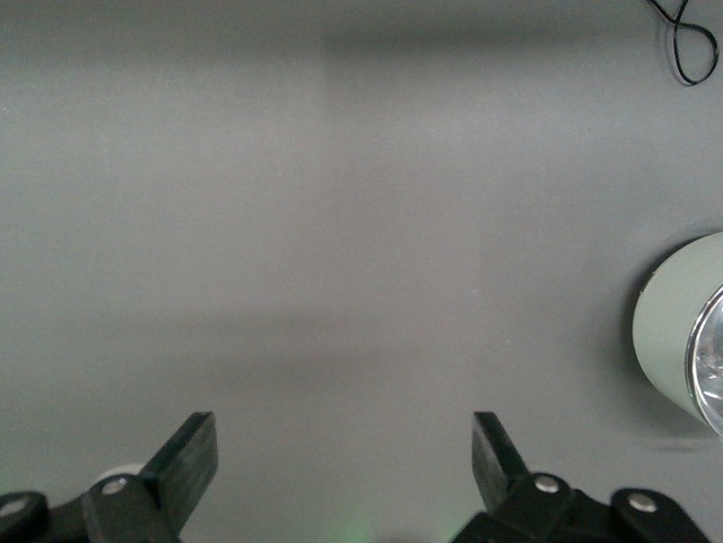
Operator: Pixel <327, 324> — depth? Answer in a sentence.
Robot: The depth at pixel <327, 324> is 625mm.
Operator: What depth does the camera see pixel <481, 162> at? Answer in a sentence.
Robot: The distance from the camera to pixel <481, 162> is 568mm.
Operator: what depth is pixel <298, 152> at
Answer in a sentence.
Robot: The range from the camera to pixel <298, 152> is 581mm.
